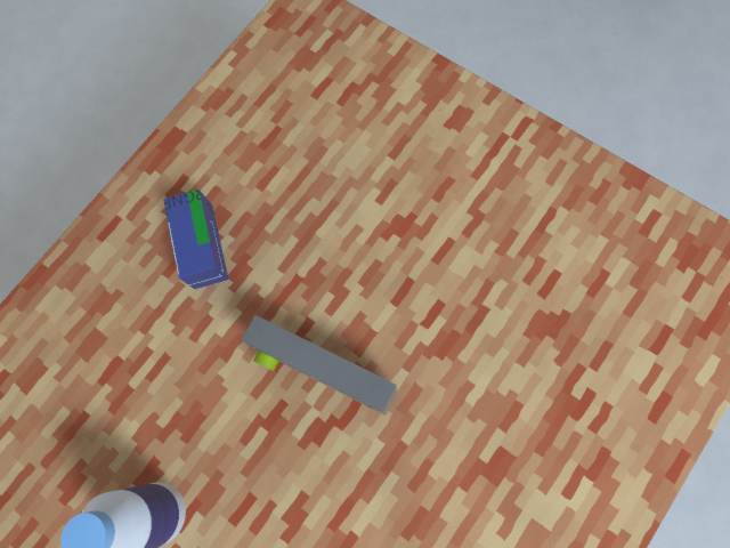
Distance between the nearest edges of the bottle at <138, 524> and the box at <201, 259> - 17.2 centimeters
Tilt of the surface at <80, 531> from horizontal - 0 degrees
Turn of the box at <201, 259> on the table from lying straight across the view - 74 degrees
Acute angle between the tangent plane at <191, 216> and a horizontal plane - 0 degrees
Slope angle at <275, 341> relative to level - 0 degrees
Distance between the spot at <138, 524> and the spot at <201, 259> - 21.4 centimeters
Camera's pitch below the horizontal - 74 degrees
